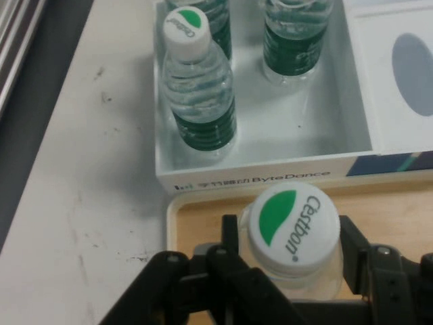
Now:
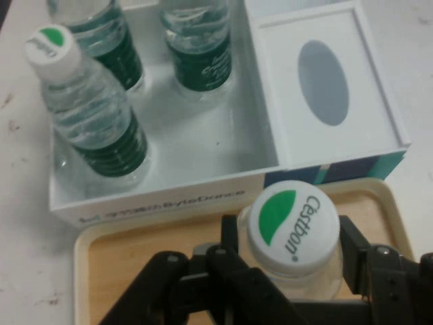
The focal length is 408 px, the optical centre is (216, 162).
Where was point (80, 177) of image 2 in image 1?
[171, 149]
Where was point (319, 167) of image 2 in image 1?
[410, 155]
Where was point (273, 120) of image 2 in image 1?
[366, 107]
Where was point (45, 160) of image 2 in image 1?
[136, 131]
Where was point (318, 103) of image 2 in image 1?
[411, 93]
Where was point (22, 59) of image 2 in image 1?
[114, 35]
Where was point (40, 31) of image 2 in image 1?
[178, 12]
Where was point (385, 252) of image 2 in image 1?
on the gripper
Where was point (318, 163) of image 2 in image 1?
[410, 151]
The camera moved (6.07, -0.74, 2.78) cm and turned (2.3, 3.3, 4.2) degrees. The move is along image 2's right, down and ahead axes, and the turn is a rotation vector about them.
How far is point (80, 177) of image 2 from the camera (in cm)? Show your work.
In image 1: (171, 149)
Lens distortion: small
With the camera's turn undone = (171, 149) rotated by (-2.3, -3.3, -4.2) degrees = (147, 170)
Parallax in x = 147 - 80 = 67 px
Pixels from centre = 147 - 216 = -69 px
Depth = (focal length * move right - pixels from centre * move ahead) / parallax = (408 * 6.07 - (-69) * 2.78) / 67 = (2476.56 - (-191.82)) / 67 = 2668.38 / 67 = 39.8 cm
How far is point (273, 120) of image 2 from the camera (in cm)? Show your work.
In image 1: (366, 107)
Lens distortion: small
With the camera's turn undone = (366, 107) rotated by (-2.3, -3.3, -4.2) degrees = (335, 115)
Parallax in x = 335 - 273 = 62 px
Pixels from centre = 335 - 216 = 119 px
Depth = (focal length * move right - pixels from centre * move ahead) / parallax = (408 * 6.07 - 119 * 2.78) / 62 = (2476.56 - 330.82) / 62 = 2145.74 / 62 = 34.6 cm
